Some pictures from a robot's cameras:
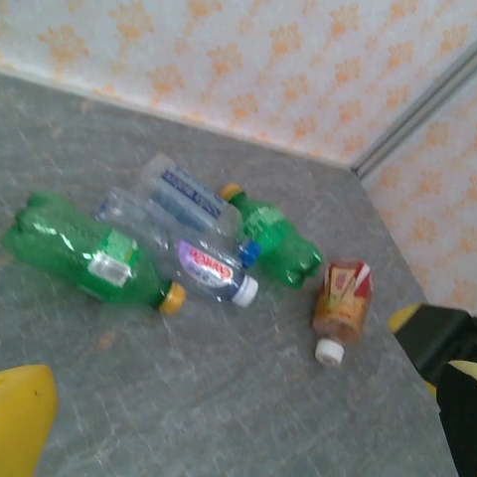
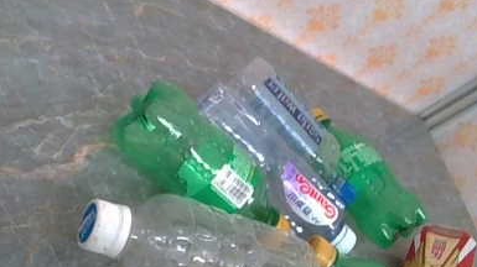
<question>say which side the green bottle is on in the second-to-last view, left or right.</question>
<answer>left</answer>
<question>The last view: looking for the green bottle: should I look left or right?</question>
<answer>left</answer>
